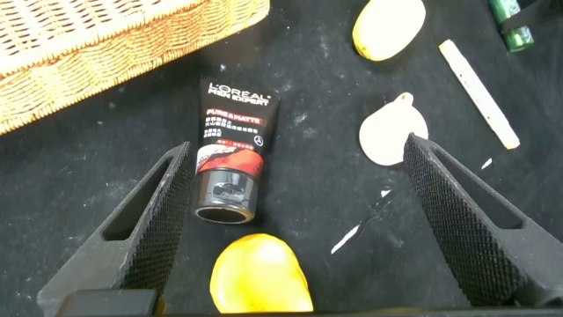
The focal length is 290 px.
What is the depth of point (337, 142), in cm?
28.6
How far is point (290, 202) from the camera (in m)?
0.259
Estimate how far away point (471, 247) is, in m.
0.081
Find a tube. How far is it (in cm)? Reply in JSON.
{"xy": [239, 111], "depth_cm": 24.5}
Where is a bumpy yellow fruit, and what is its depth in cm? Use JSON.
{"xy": [259, 282], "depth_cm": 17.7}
